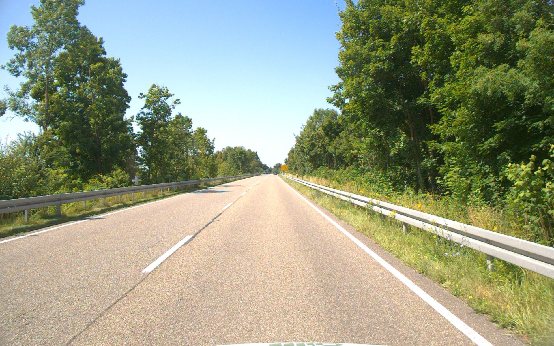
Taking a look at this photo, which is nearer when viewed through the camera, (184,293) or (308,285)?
(184,293)

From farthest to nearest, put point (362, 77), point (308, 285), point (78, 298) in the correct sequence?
point (362, 77), point (308, 285), point (78, 298)

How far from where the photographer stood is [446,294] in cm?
581

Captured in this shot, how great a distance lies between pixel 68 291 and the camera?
5.93 meters

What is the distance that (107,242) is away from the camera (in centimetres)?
1000

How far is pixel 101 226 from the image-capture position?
508 inches

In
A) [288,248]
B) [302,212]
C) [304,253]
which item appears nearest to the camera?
[304,253]

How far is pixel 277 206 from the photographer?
68.1ft

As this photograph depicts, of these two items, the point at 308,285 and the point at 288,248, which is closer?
the point at 308,285

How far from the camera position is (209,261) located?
312 inches

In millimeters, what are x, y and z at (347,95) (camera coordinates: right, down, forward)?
(3301, -3555, 23230)

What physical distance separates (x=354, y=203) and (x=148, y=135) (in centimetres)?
4140

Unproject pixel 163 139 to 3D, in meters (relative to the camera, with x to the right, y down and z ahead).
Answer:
(-13.14, -3.27, 51.86)

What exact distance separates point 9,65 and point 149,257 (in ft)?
107

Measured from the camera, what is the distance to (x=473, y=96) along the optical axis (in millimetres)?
18007

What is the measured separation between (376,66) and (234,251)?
15.9 m

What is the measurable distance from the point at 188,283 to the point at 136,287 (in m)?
0.66

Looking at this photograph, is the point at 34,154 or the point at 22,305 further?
the point at 34,154

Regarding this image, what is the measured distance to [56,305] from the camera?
5336 mm

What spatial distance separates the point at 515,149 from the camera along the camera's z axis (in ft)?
51.4

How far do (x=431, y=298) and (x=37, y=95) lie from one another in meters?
40.8

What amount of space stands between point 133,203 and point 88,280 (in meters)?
15.0

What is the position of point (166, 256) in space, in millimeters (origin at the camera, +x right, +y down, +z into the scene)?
(-2061, 1477, 8349)
